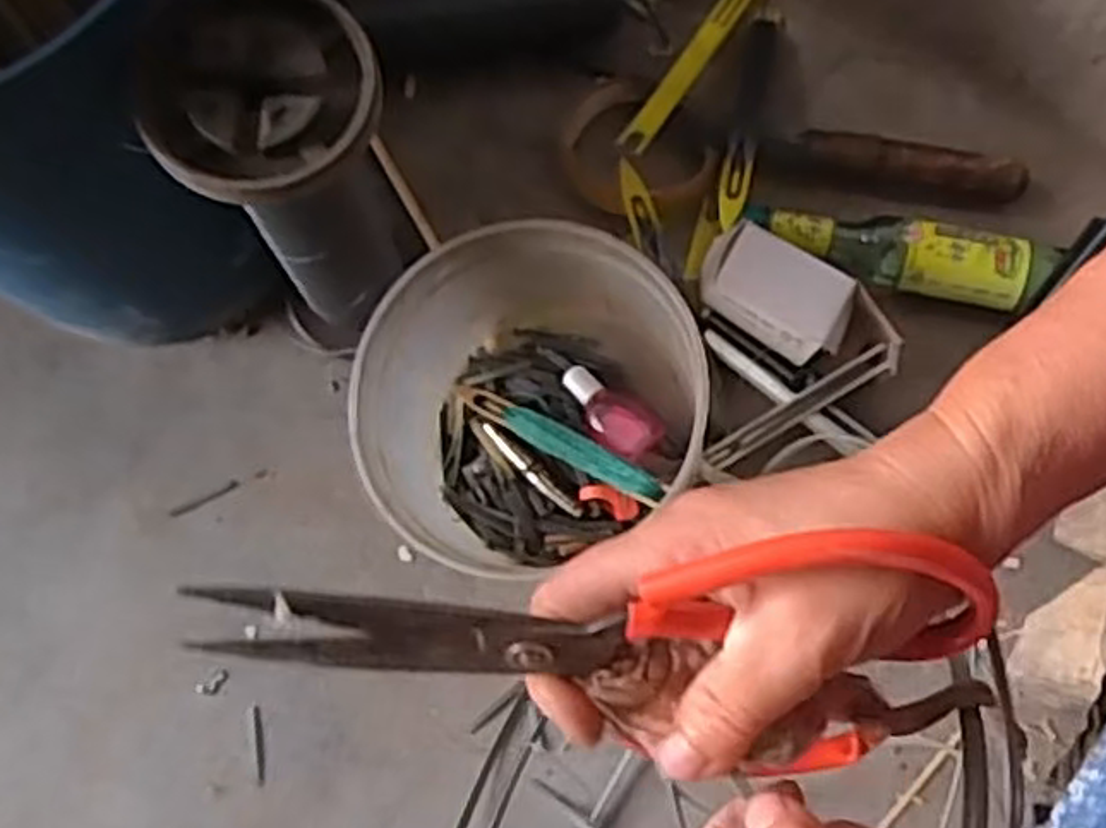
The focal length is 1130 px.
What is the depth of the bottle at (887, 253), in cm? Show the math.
Edges: (748, 213), (1052, 273)
True size: about 17.2 cm
Size in pixels = sqrt((1052 - 748)^2 + (273 - 213)^2) = 310 px
Distance = focal length * true size / size in pixels = 1130 * 17.2 / 310 = 62.7 cm
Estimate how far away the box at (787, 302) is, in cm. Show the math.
Edges: (705, 257), (845, 333)
True size: about 8.4 cm
Size in pixels = sqrt((845 - 705)^2 + (333 - 257)^2) = 159 px
Distance = focal length * true size / size in pixels = 1130 * 8.4 / 159 = 59.7 cm
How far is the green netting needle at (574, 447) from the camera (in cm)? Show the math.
Edges: (457, 390), (664, 495)
True size: about 11.9 cm
Size in pixels = sqrt((664 - 457)^2 + (495 - 390)^2) = 232 px
Distance = focal length * true size / size in pixels = 1130 * 11.9 / 232 = 58.0 cm
